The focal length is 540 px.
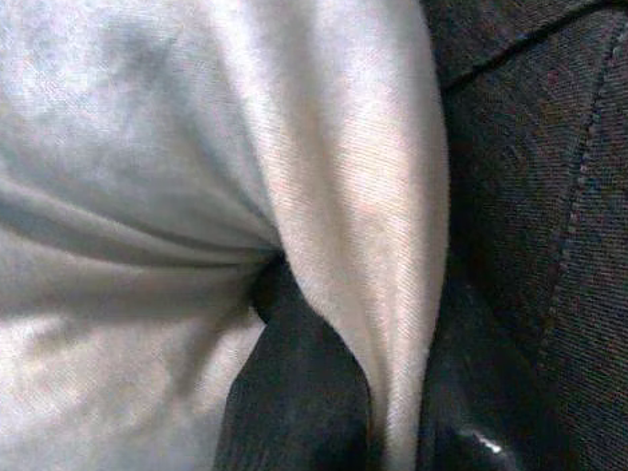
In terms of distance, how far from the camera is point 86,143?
0.236 ft

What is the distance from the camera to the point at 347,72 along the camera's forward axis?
0.064 metres

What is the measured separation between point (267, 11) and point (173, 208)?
0.028 m

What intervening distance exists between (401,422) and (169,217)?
0.133 feet

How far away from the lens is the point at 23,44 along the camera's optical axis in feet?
0.233

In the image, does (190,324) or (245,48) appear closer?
(245,48)

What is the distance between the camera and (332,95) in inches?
2.54

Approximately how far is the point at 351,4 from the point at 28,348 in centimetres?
6.7

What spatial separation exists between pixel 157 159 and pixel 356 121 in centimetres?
2.7

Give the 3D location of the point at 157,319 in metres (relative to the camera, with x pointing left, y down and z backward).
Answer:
(0.024, 0.013, -0.086)

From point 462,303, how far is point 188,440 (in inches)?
1.87

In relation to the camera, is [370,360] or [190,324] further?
[190,324]

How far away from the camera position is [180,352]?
8.6cm

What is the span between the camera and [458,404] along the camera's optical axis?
58 mm

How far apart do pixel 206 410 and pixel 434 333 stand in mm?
41

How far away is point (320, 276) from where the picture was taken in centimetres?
6.5

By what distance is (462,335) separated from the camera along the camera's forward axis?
62 mm

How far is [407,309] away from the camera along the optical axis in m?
0.063

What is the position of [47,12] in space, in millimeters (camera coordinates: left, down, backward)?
(34, -28, -70)

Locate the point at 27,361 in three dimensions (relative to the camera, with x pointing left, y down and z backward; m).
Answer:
(0.043, 0.019, -0.082)

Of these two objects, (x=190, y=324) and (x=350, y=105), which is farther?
(x=190, y=324)
